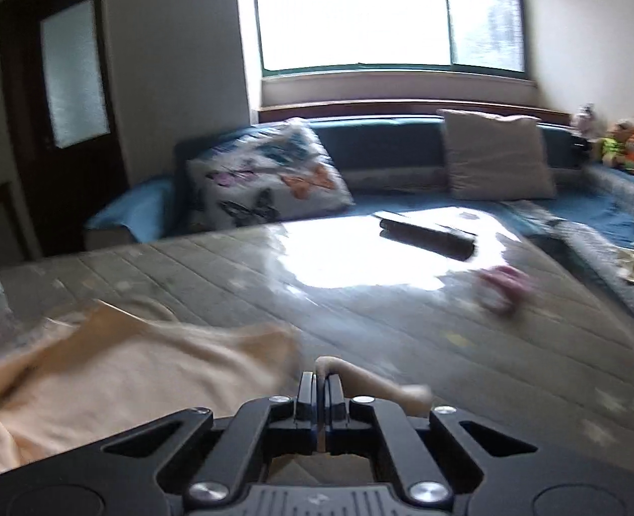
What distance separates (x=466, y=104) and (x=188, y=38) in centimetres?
169.4

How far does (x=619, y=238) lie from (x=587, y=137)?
94.7 centimetres

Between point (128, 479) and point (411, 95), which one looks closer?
point (128, 479)

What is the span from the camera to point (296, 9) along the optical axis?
7.291 ft

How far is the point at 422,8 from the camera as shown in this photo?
7.243 feet

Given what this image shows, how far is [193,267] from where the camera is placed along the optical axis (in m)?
0.503

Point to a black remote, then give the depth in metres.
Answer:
(424,235), 0.517 metres

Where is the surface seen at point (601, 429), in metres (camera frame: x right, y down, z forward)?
(0.213, 0.121, 0.196)

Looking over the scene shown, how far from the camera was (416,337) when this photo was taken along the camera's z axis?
1.071 feet

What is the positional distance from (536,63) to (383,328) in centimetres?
294.0

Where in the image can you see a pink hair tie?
[502, 286]

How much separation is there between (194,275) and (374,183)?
1483 millimetres

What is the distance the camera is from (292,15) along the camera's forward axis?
7.353ft

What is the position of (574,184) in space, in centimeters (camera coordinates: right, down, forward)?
(147.8, -45.8, 176.8)

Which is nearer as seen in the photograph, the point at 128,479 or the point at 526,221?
the point at 128,479

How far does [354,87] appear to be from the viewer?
2333mm

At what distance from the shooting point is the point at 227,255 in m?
0.524

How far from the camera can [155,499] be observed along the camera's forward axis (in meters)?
0.047

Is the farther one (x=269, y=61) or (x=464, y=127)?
(x=269, y=61)
